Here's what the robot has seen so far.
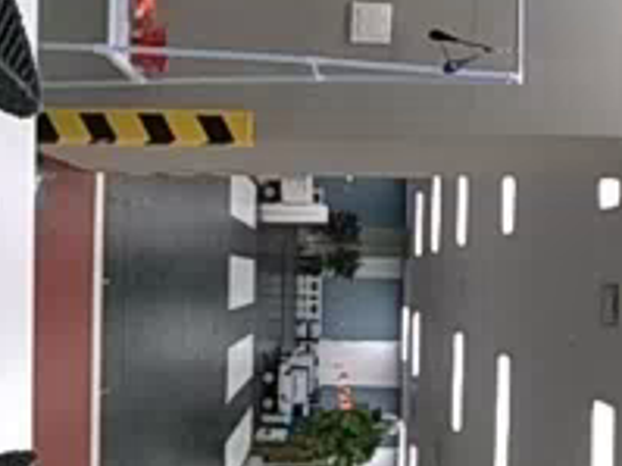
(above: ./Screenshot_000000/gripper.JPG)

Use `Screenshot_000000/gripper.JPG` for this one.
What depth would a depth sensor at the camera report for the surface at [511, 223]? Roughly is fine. 6.4 metres.
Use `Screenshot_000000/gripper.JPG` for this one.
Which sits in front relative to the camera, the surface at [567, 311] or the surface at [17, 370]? The surface at [17, 370].
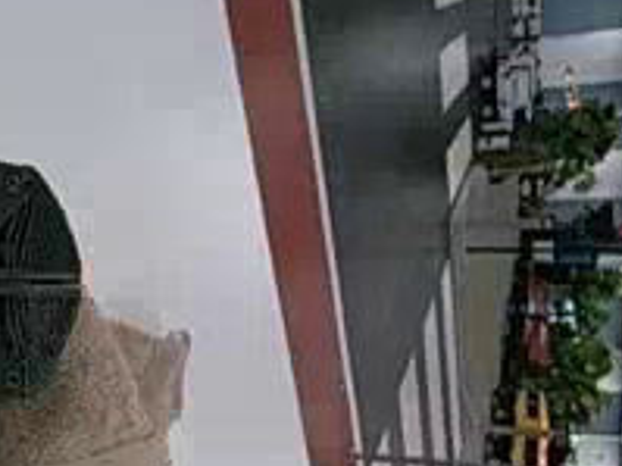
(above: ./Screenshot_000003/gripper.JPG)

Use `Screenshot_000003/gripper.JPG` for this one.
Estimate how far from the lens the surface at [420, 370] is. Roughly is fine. 5.3 metres.
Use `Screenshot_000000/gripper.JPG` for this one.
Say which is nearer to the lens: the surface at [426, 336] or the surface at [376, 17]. The surface at [376, 17].
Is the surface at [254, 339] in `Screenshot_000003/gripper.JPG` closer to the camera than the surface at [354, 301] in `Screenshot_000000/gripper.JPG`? Yes.
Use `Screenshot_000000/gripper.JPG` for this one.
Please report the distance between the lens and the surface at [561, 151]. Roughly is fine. 2.3 metres.
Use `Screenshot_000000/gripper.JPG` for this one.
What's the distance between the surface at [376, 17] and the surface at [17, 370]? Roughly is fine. 1.8 metres.
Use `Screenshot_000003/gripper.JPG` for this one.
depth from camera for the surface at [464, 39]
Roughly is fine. 8.0 metres.
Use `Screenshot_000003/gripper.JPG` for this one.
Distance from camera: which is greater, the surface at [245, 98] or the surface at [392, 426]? The surface at [392, 426].
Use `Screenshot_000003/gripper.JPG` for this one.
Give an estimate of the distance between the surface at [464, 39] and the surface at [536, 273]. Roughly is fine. 6.6 metres.
